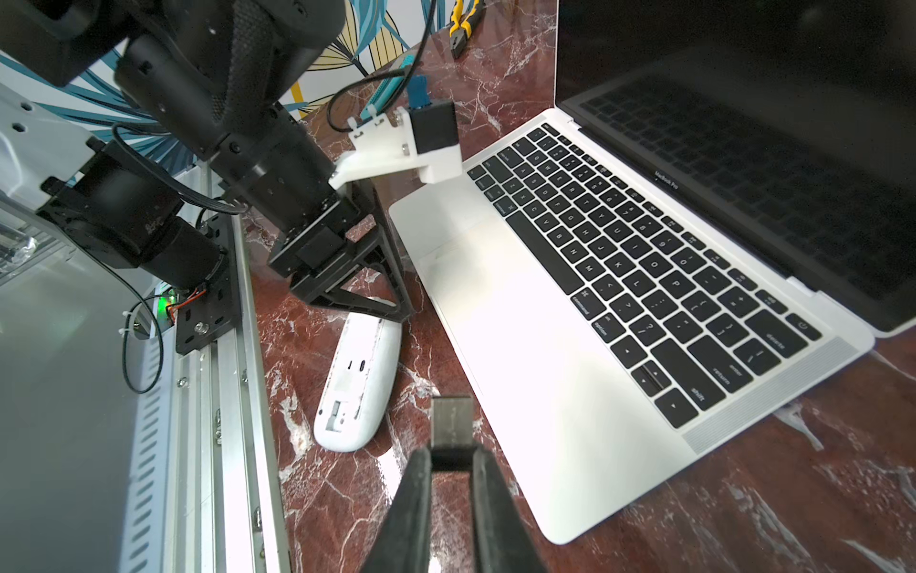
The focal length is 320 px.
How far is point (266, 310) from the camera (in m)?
0.342
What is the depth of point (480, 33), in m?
0.514
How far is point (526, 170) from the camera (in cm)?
32.1
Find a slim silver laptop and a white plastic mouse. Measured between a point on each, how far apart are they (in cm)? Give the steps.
Slim silver laptop: pixel (663, 257), depth: about 23.5 cm
White plastic mouse: pixel (364, 365), depth: about 24.4 cm
Offset in the image plane: about 23.4 cm
Depth offset = 24.4 - 23.5 = 0.9 cm
Distance = sqrt(offset in the image plane^2 + depth offset^2) = sqrt(23.4^2 + 0.9^2) = 23.4 cm
